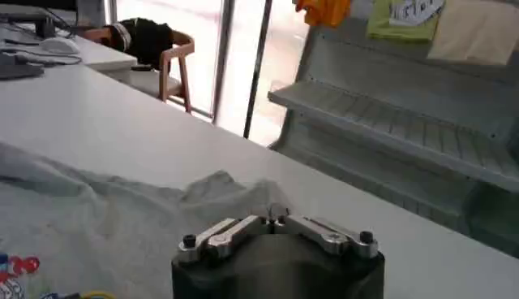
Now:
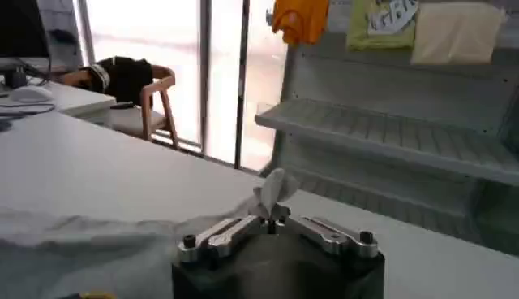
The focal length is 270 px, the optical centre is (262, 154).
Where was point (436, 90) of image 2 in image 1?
[451, 88]
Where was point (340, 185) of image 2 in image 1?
[342, 171]
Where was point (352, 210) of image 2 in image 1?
[344, 186]
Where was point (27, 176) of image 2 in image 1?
[59, 120]
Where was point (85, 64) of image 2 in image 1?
[108, 22]
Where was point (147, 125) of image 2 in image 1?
[163, 90]
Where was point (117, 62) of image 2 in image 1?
[138, 24]
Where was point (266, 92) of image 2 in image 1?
[282, 70]
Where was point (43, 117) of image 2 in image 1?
[71, 69]
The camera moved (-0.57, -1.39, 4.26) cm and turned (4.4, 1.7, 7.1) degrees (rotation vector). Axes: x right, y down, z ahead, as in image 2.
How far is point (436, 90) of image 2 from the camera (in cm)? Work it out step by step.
Same point in image 1: (451, 88)
Lens distortion: small
With the camera's turn undone = (451, 88) rotated by (-4.4, -1.7, -7.1) degrees = (428, 89)
Parallax in x = 428 - 436 = -8 px, too small to triangulate
Estimated depth ≈ 109.5 cm
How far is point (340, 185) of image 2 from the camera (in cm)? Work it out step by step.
Same point in image 1: (342, 171)
Lens distortion: small
With the camera's turn undone = (342, 171) rotated by (-4.4, -1.7, -7.1) degrees = (337, 182)
Parallax in x = 337 - 340 = -3 px, too small to triangulate
Estimated depth ≈ 137.6 cm
